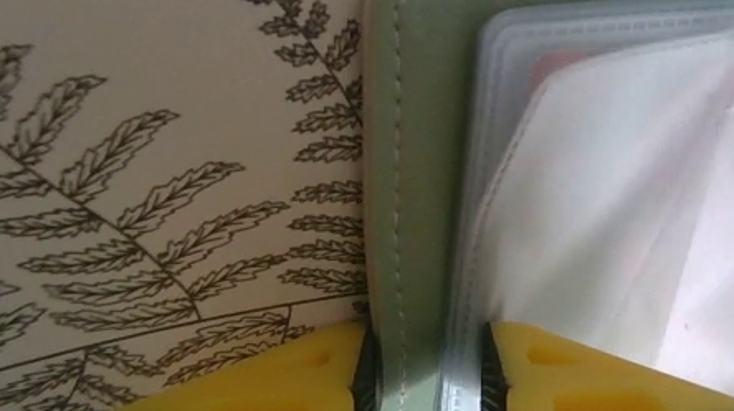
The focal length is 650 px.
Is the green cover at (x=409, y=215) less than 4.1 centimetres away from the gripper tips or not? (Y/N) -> Y.
